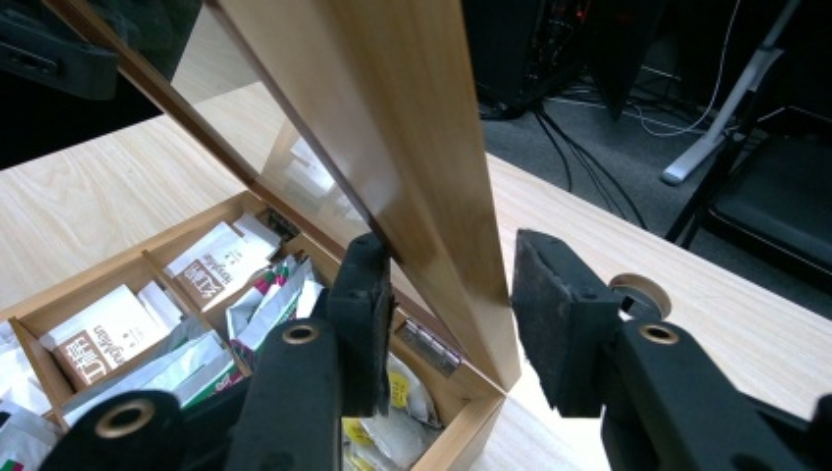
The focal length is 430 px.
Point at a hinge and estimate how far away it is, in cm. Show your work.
Pixel: (440, 358)
Edges: (403, 326), (454, 368)
Apparent span = sqrt((454 - 403)^2 + (368 - 326)^2) = 66 px
True span ≈ 3.6 cm
Distance from the camera = focal length * true span / apparent span = 430 * 3.6 / 66 = 23.5 cm
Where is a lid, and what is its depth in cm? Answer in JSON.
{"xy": [362, 65], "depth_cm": 4.5}
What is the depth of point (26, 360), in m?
0.223
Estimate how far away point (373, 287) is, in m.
0.077
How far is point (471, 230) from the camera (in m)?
0.075
